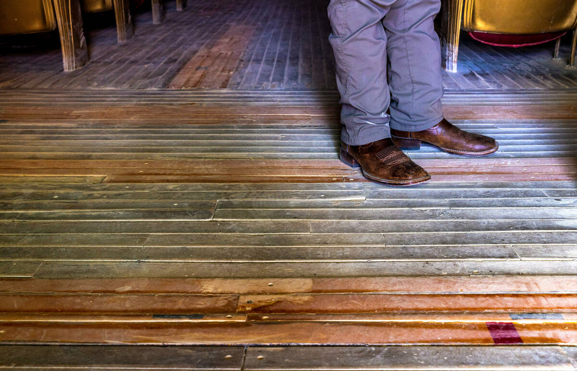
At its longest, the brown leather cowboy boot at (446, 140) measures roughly 0.9 feet.
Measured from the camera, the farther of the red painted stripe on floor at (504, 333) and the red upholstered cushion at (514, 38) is the red upholstered cushion.
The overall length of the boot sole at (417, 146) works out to 0.9 feet.
